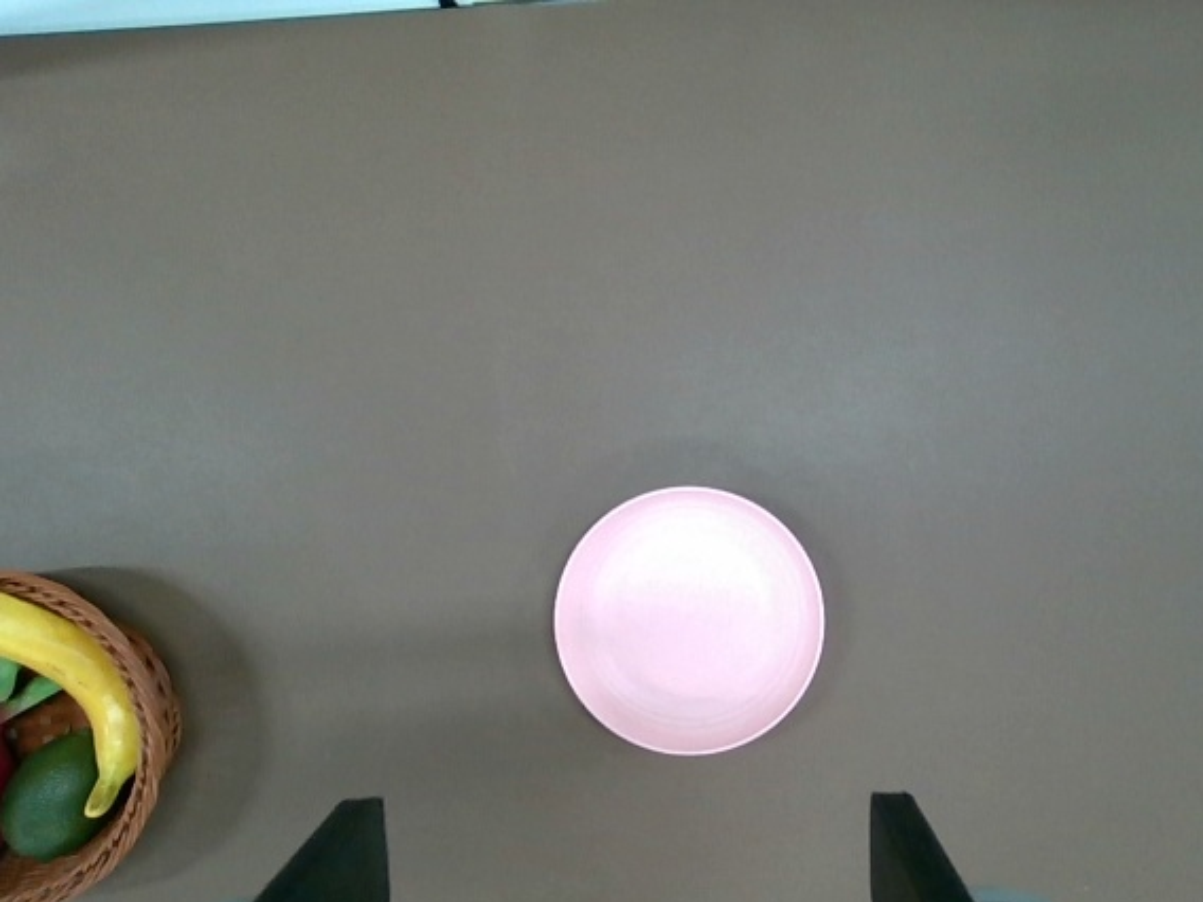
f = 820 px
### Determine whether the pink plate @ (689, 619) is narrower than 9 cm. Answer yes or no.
no

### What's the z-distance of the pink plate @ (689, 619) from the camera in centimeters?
61 cm

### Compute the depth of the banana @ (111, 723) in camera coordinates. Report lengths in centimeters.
57 cm

